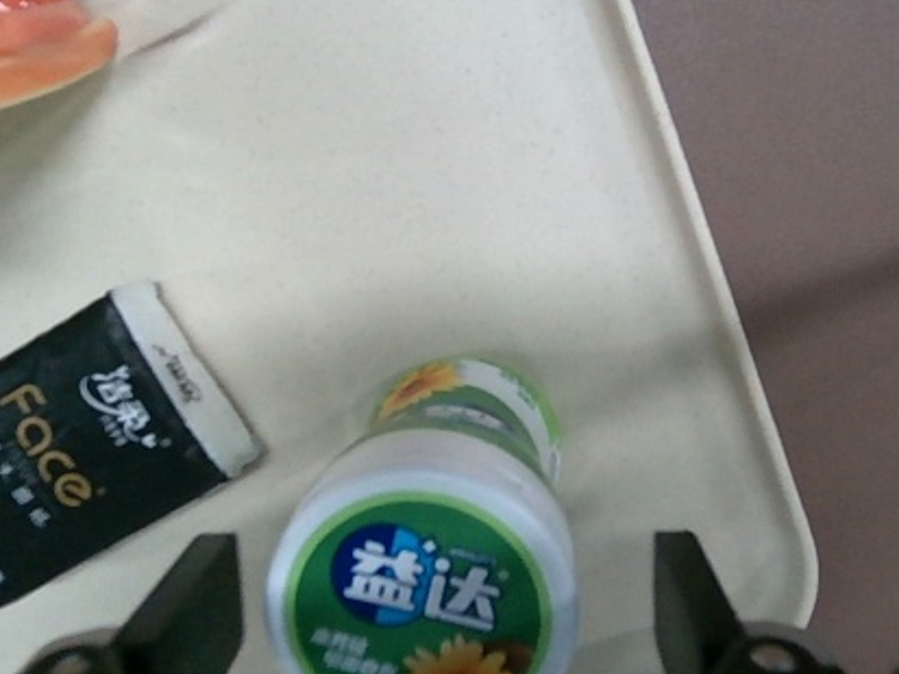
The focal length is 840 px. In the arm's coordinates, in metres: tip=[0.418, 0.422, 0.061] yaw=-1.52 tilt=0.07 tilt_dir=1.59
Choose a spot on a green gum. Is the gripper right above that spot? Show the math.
Green gum: at (427, 601)
Where the gripper would land: (453, 552)
Gap right in the picture ≈ -0.002 m
Gap up in the picture ≈ 0.000 m
Picture right, in the arm's axes = (cos(yaw), sin(yaw)) = (cos(-1.52), sin(-1.52)) = (0.051, -0.999)
Picture up, in the arm's axes = (-sin(yaw), cos(yaw)) = (0.999, 0.051)
Move = gap right * picture right + gap up * picture up = -0.002 * (0.051, -0.999) + 0.000 * (0.999, 0.051) = (0.000, 0.002) m
New position = tip + move = (0.418, 0.422) + (0.000, 0.002) = (0.418, 0.424) m
Length of the move = sqrt(0.000^2 + 0.002^2) = 0.002 m
Lined up (within 0.02 m)? 0.002 < 0.02, so yes
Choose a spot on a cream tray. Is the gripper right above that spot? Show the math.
Cream tray: at (412, 133)
Where the gripper would land: (453, 552)
Gap right in the picture ≈ -0.017 m
Gap up in the picture ≈ 0.079 m
Picture right, in the arm's axes = (cos(yaw), sin(yaw)) = (cos(-1.52), sin(-1.52)) = (0.051, -0.999)
Picture up, in the arm's axes = (-sin(yaw), cos(yaw)) = (0.999, 0.051)
Move = gap right * picture right + gap up * picture up = -0.017 * (0.051, -0.999) + 0.079 * (0.999, 0.051) = (0.078, 0.021) m
New position = tip + move = (0.418, 0.422) + (0.078, 0.021) = (0.496, 0.443) m
Length of the move = sqrt(0.078^2 + 0.021^2) = 0.081 m
Lined up (within 0.02 m)? 0.081 >= 0.02, so no
